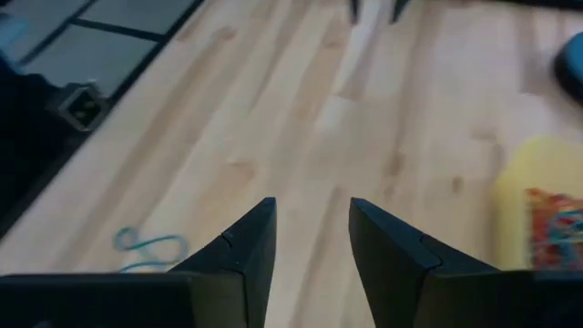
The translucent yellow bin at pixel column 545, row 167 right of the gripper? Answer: Yes.
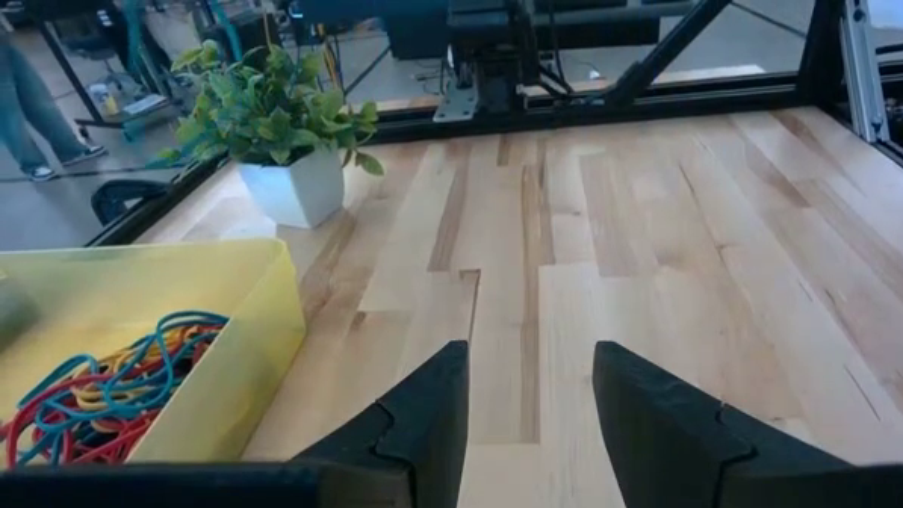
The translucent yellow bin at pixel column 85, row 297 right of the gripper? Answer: No.
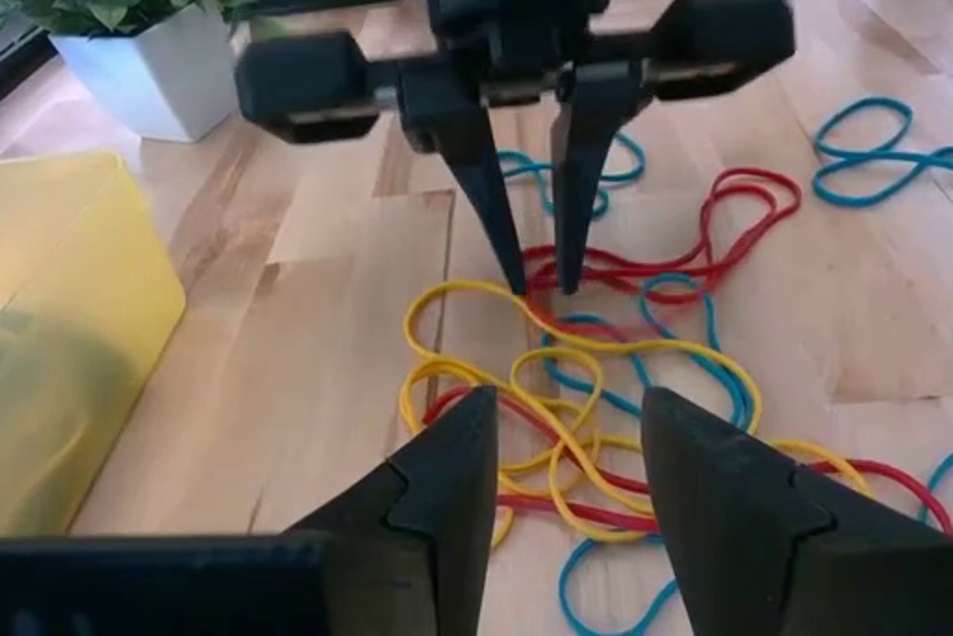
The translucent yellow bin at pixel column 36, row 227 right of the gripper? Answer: No.
